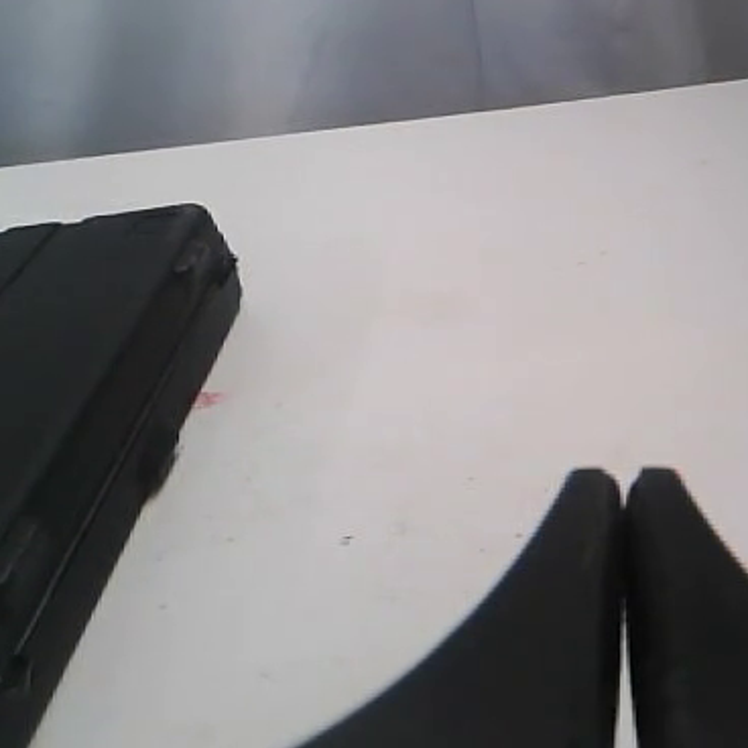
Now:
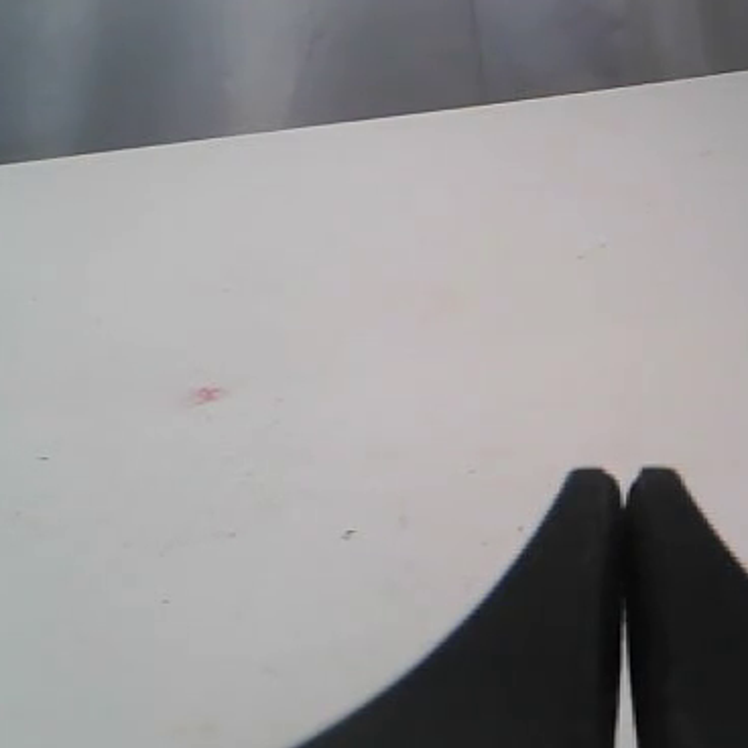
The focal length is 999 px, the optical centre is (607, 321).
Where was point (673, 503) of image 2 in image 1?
on the gripper
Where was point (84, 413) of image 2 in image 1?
hidden
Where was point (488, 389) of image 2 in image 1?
[489, 395]
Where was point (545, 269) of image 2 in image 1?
[546, 275]
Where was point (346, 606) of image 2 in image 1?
[345, 611]
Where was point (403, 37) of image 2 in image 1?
[406, 42]
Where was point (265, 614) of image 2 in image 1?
[264, 619]
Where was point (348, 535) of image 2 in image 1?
[348, 540]
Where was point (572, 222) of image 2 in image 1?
[573, 228]
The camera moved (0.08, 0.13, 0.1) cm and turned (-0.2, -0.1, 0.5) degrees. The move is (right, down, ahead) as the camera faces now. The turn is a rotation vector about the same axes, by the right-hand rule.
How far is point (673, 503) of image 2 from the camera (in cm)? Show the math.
In image 1: it moves with the camera, so can't triangulate
Depth ≈ 10.6 cm
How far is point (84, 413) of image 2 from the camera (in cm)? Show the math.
In image 1: hidden, so can't triangulate
Depth ≈ 45.0 cm
